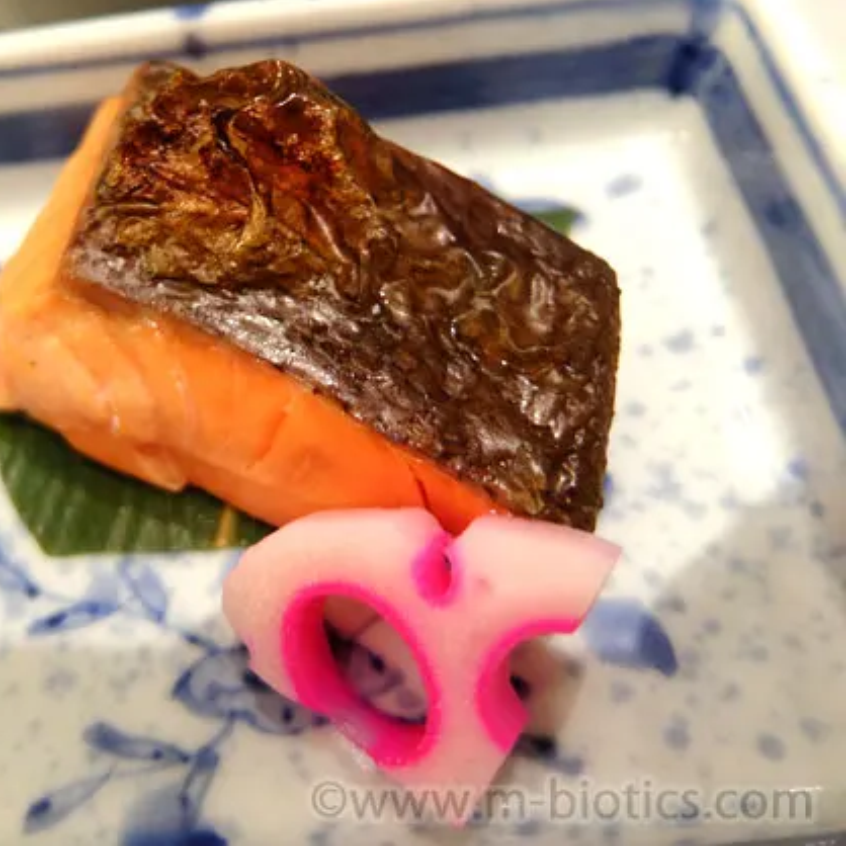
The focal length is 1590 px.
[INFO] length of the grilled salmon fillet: 74 mm.
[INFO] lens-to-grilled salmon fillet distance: 188 mm.
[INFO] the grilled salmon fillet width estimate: 49 mm.
